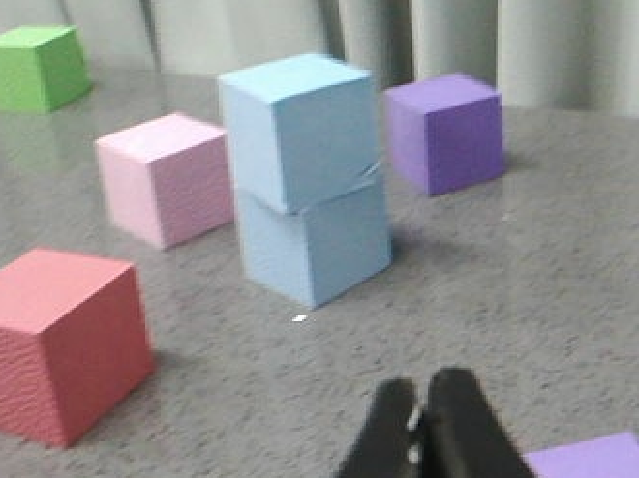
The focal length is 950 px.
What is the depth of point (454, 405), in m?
0.10
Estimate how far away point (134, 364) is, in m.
0.46
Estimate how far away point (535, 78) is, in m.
0.79
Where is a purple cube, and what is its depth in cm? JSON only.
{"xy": [444, 120], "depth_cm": 62.1}
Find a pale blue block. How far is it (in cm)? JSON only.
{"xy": [297, 113], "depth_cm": 47.3}
